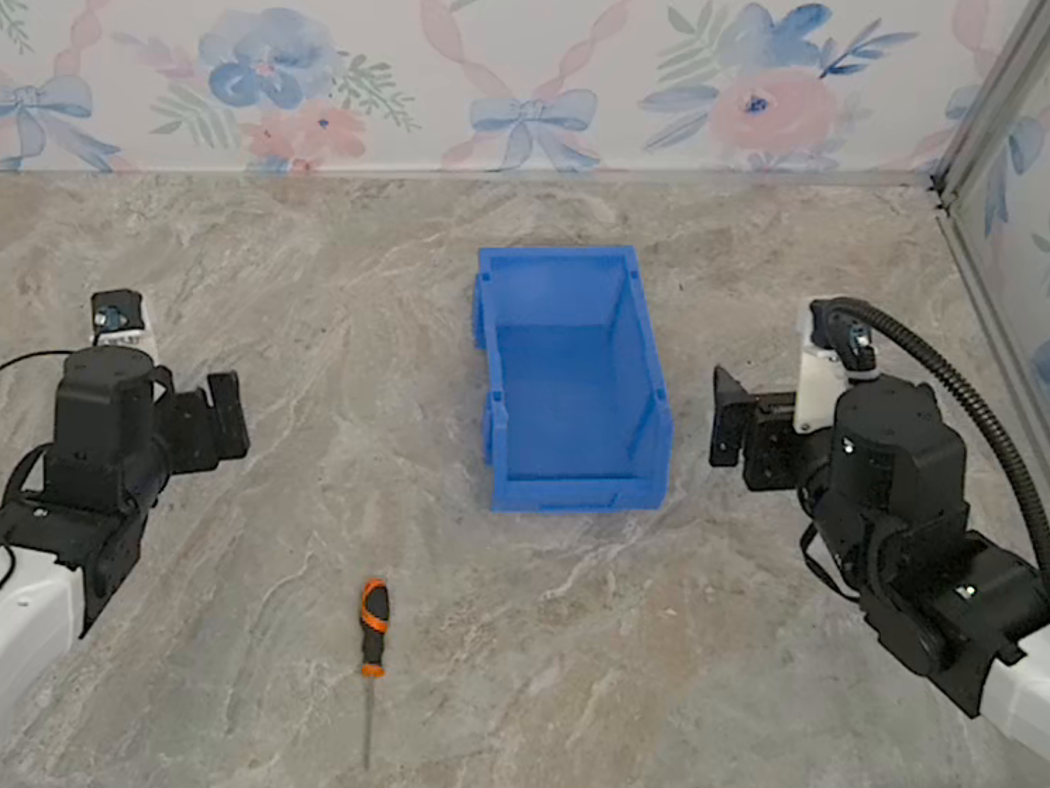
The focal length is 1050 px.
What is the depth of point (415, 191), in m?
1.221
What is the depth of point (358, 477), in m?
0.985
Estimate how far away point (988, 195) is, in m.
1.203
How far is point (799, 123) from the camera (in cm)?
120.3
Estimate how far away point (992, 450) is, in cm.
51.9
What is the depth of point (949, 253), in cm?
116.9
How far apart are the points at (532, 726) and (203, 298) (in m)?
0.539
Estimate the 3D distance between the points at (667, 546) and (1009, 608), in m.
0.396
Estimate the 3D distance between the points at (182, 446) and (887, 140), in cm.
89.9
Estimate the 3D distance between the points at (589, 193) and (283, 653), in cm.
62.2
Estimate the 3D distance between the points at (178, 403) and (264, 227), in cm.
43.1
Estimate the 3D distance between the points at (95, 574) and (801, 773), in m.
0.579
